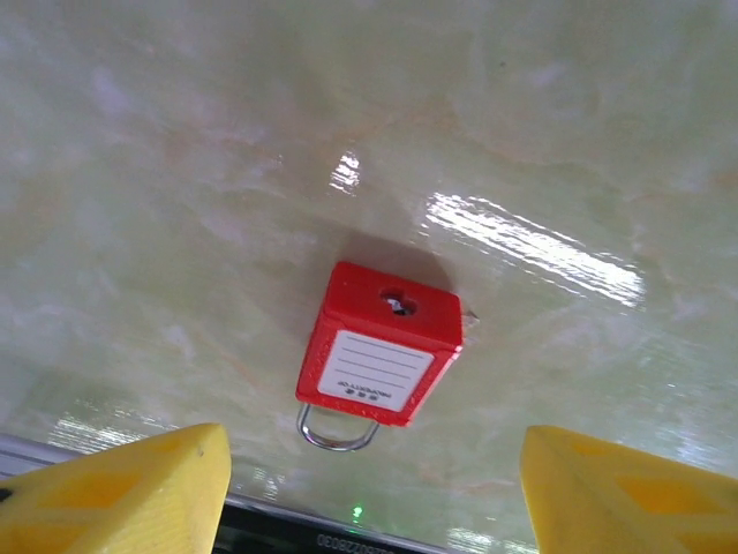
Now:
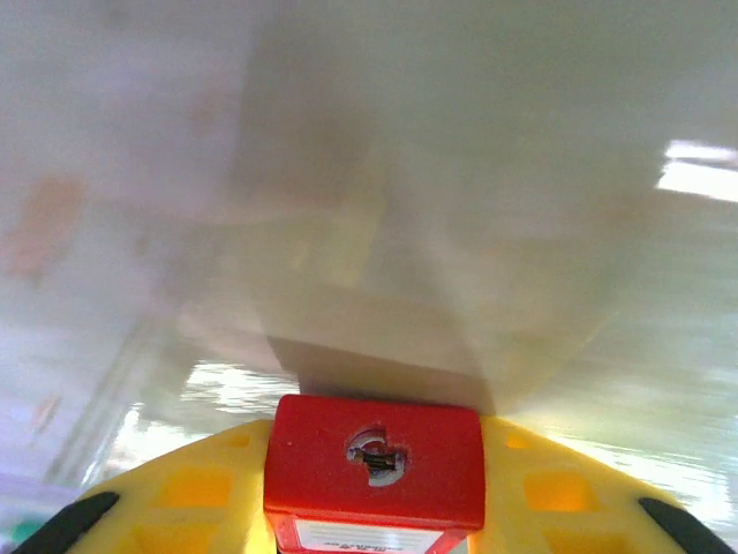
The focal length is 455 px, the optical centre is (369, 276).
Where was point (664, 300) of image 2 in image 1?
[723, 233]
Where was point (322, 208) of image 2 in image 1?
[593, 156]
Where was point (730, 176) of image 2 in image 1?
out of view
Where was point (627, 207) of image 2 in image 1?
[730, 173]
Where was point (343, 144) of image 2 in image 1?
[624, 124]
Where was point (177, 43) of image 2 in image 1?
[579, 65]
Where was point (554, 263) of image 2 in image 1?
[685, 202]
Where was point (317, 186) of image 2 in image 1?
[599, 144]
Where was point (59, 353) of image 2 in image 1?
[292, 259]
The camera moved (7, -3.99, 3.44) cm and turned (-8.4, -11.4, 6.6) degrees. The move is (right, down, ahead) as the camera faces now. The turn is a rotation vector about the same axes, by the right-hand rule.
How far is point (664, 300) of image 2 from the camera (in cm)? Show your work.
Same point in image 1: (723, 233)
Lens distortion: small
With the camera's turn undone = (723, 233) rotated by (8.4, 11.4, -6.6) degrees = (902, 90)
Disparity in x = 902 - 664 = 238 px
Pixels from centre = 902 - 369 = 533 px
Depth = (focal length * move right - pixels from centre * move ahead) / disparity = (455 * 7 - 533 * 3.44) / 238 = (3185 - 1833.52) / 238 = 1351.48 / 238 = 5.7 cm
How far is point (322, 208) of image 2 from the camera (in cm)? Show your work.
Same point in image 1: (593, 156)
Lens distortion: small
With the camera's turn undone = (593, 156) rotated by (8.4, 11.4, -6.6) degrees = (715, 23)
Disparity in x = 715 - 322 = 393 px
Pixels from centre = 715 - 369 = 346 px
Depth = (focal length * move right - pixels from centre * move ahead) / disparity = (455 * 7 - 346 * 3.44) / 393 = (3185 - 1190.24) / 393 = 1994.76 / 393 = 5.1 cm
